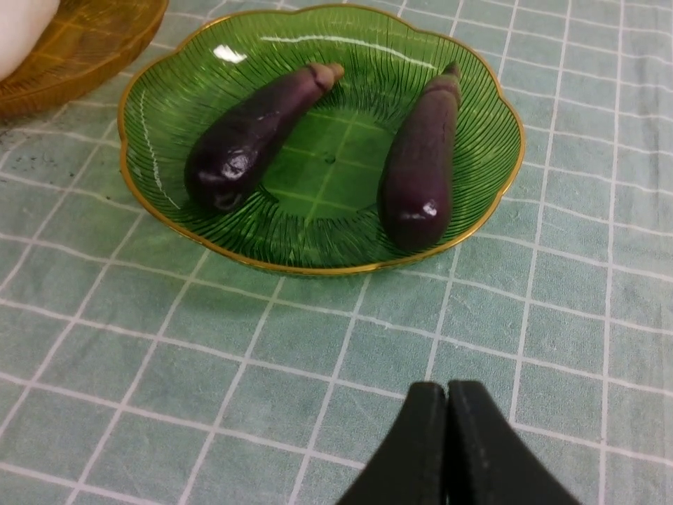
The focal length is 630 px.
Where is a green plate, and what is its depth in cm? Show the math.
Location: (304, 229)
Endpoints: (122, 152), (523, 127)
Apparent size = √((523 − 122)² + (152 − 127)²) = 402 px
True size ≈ 24.6 cm
Depth = focal length × true size / apparent size = 630 × 24.6 / 402 = 38.6 cm
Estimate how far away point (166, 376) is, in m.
0.325
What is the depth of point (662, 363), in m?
0.360
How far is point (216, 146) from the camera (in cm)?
37.4
